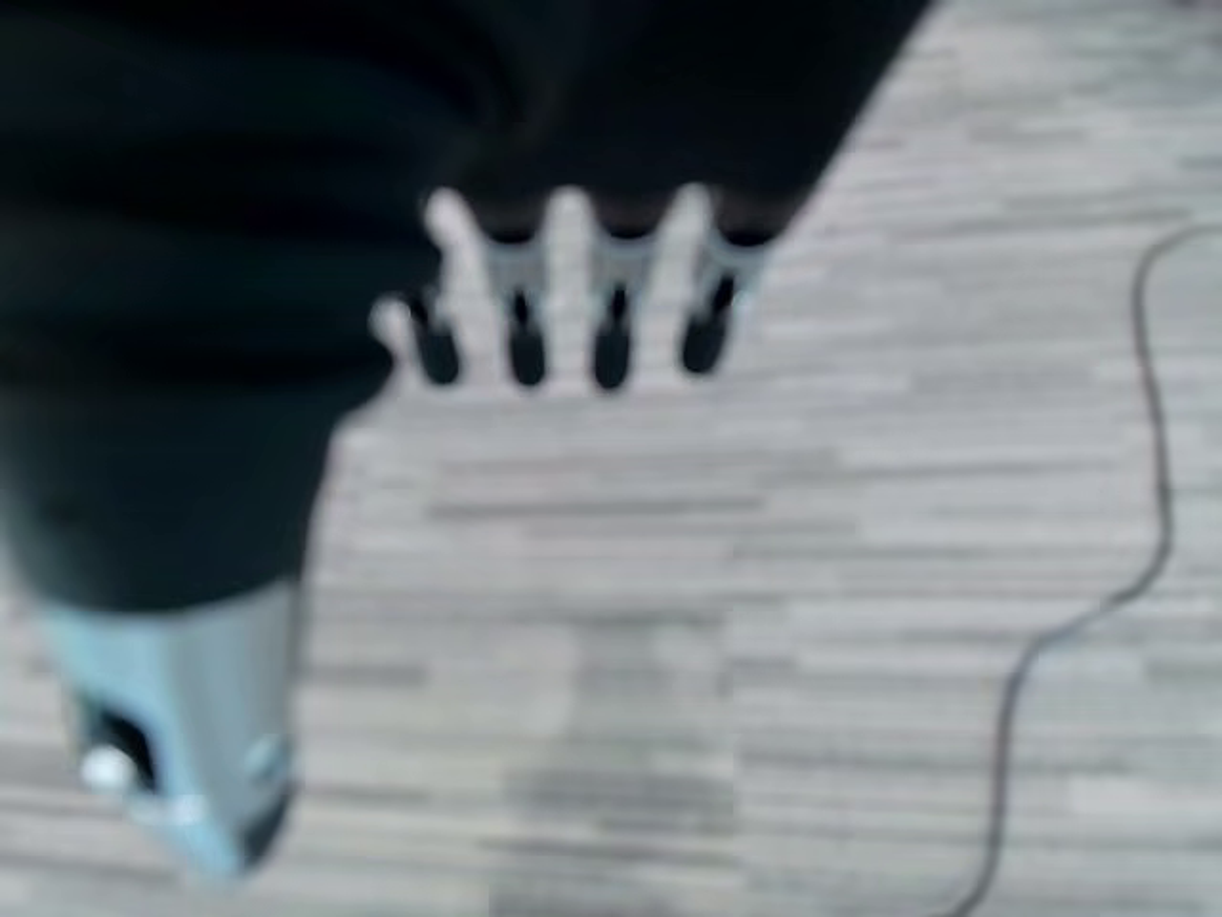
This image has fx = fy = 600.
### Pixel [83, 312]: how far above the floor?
0.540 metres

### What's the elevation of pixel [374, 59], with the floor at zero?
0.549 metres

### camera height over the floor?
0.579 metres

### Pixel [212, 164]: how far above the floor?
0.547 metres

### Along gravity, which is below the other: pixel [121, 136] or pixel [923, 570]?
pixel [923, 570]

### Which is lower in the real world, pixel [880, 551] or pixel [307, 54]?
pixel [880, 551]

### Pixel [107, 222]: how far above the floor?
0.546 metres

